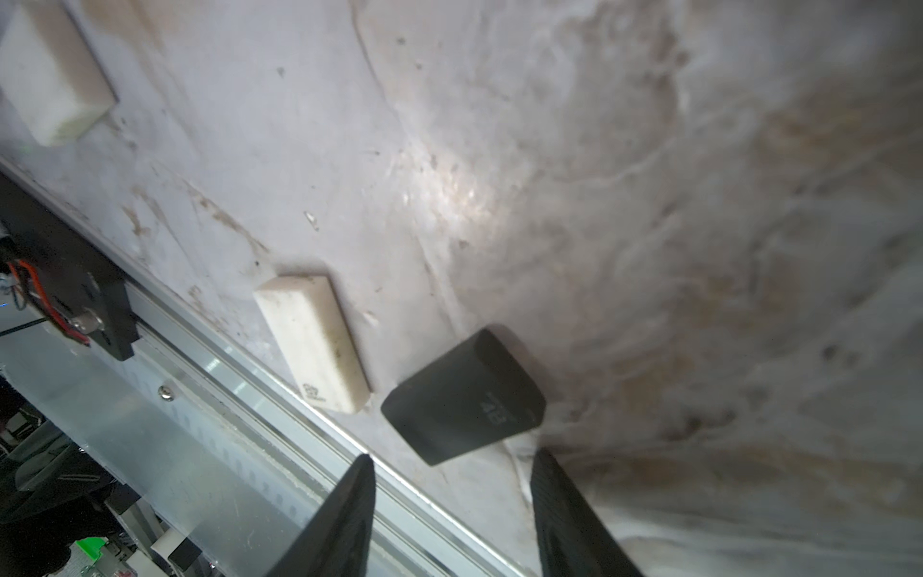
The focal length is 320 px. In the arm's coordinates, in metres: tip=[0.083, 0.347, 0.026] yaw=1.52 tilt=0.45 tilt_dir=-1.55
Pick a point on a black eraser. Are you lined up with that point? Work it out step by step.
Black eraser: pixel (472, 399)
Spot straight below the gripper: (458, 467)
Error right in the picture: about 0.004 m
Error up in the picture: about 0.028 m
Picture right, in the arm's axes = (cos(yaw), sin(yaw)) = (cos(1.52), sin(1.52)) = (0.051, 0.999)
Picture up, in the arm's axes = (-sin(yaw), cos(yaw)) = (-0.999, 0.051)
Move = error right * picture right + error up * picture up = 0.004 * (0.051, 0.999) + 0.028 * (-0.999, 0.051) = (-0.028, 0.005) m
New position = tip + move = (0.083, 0.347) + (-0.028, 0.005) = (0.055, 0.352) m
Distance to move = sqrt((-0.028)^2 + 0.005^2) = 0.028 m
Lined up (within 0.02 m)? 0.028 >= 0.02, so no
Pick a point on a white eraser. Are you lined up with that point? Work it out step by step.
White eraser: pixel (296, 301)
Spot straight below the gripper: (458, 467)
Error right in the picture: about -0.051 m
Error up in the picture: about 0.042 m
Picture right, in the arm's axes = (cos(yaw), sin(yaw)) = (cos(1.52), sin(1.52)) = (0.051, 0.999)
Picture up, in the arm's axes = (-sin(yaw), cos(yaw)) = (-0.999, 0.051)
Move = error right * picture right + error up * picture up = -0.051 * (0.051, 0.999) + 0.042 * (-0.999, 0.051) = (-0.045, -0.049) m
New position = tip + move = (0.083, 0.347) + (-0.045, -0.049) = (0.038, 0.298) m
Distance to move = sqrt((-0.045)^2 + (-0.049)^2) = 0.067 m
Lined up (within 0.02 m)? 0.067 >= 0.02, so no
